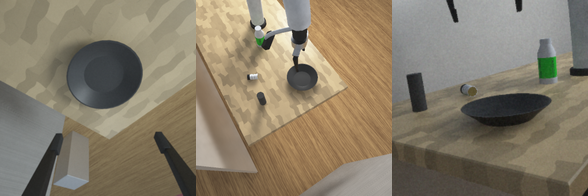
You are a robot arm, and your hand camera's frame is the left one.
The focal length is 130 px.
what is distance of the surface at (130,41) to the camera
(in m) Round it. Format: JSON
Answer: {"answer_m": 0.24}
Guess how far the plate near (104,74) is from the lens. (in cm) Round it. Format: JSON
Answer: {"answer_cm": 27}
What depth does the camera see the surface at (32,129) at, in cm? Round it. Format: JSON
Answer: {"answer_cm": 65}
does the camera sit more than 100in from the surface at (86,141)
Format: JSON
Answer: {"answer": false}
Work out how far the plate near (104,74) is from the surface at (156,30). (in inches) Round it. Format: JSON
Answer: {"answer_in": 5}
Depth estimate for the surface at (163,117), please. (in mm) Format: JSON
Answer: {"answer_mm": 1747}
